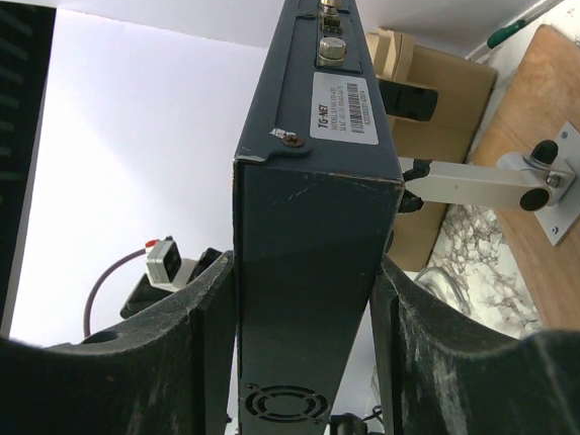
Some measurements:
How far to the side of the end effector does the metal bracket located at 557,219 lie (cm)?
25.2 cm right to line up with the metal bracket located at 557,219.

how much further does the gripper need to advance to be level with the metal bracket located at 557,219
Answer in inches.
Approx. 7.0 in.

